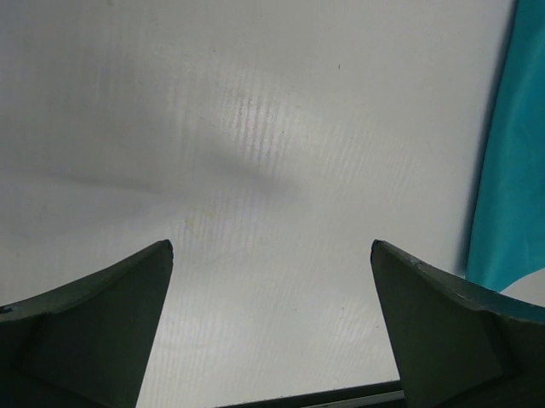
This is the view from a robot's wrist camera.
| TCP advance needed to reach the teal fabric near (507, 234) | 73 millimetres |
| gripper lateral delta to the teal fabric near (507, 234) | right by 193 millimetres |
